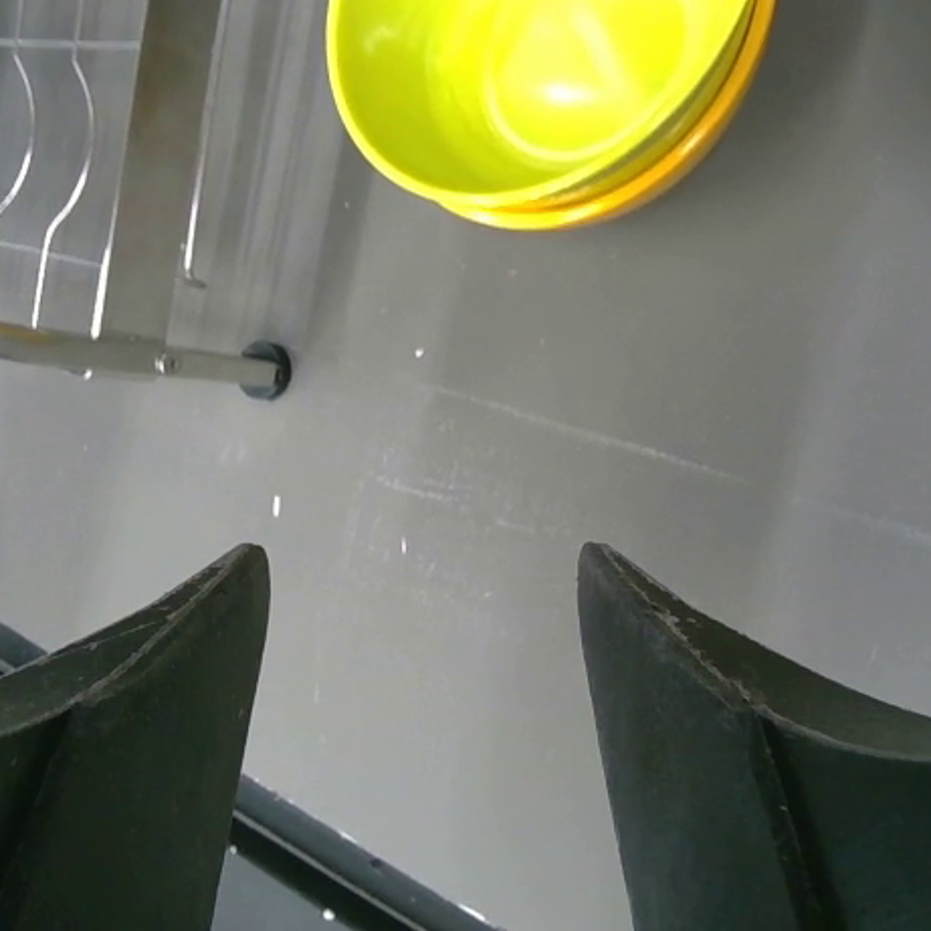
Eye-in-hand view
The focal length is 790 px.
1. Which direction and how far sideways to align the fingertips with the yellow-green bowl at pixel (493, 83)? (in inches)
right by 0.8 inches
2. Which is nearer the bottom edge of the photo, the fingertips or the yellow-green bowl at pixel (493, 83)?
the fingertips
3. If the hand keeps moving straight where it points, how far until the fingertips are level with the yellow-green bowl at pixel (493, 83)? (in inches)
about 6.5 inches
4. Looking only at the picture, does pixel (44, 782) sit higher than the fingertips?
no
